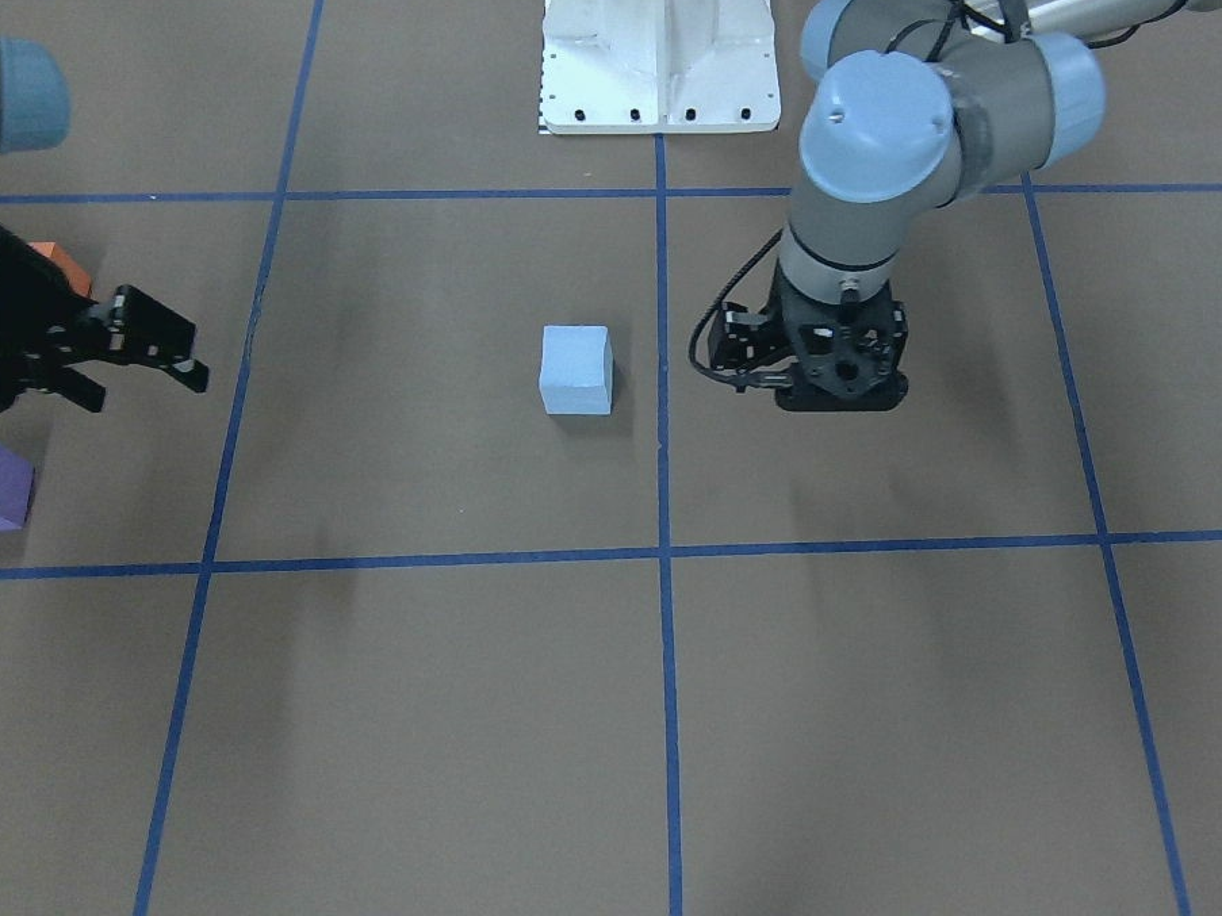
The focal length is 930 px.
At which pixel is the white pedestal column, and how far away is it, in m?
(639, 37), 0.998 m
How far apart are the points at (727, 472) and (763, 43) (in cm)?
52.4
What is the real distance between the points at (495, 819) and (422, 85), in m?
0.775
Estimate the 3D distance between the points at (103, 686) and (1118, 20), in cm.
95.8
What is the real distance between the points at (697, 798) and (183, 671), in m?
0.440
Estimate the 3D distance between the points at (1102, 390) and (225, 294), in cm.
87.0
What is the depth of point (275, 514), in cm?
83.7
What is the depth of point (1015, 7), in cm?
65.0
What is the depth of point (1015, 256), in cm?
98.9
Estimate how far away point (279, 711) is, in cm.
76.2
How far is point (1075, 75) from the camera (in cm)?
54.4
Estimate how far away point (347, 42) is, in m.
1.063
